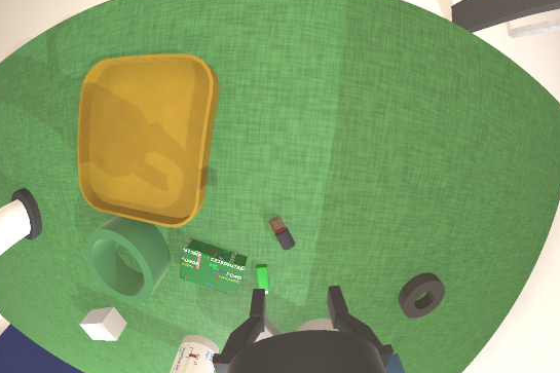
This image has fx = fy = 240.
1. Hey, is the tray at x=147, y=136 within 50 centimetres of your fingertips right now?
yes
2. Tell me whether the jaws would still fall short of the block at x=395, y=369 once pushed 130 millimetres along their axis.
no
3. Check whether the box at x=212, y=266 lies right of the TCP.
no
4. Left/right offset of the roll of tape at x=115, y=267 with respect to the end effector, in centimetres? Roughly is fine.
left by 23 centimetres
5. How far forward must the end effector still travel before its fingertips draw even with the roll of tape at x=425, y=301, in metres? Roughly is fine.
0.08 metres
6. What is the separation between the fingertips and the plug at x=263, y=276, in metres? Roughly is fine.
0.10 metres
